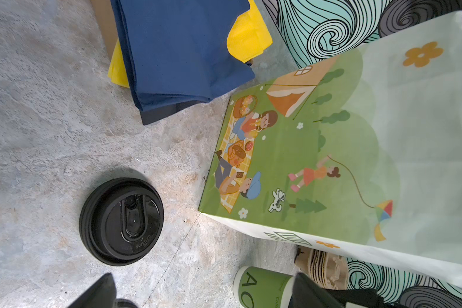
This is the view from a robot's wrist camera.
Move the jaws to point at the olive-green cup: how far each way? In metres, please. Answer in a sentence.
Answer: You point straight at the olive-green cup after moving 0.094 metres right and 0.208 metres down.
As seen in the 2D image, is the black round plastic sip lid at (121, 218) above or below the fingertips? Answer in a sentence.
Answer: In the 2D image, the black round plastic sip lid at (121, 218) is above the fingertips.
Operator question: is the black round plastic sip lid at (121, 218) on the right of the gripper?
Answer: No
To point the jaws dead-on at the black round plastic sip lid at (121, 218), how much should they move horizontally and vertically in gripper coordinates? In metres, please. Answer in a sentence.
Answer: To line the gripper up with the black round plastic sip lid at (121, 218) in its own frame, it should move 0.083 metres left and 0.045 metres down.
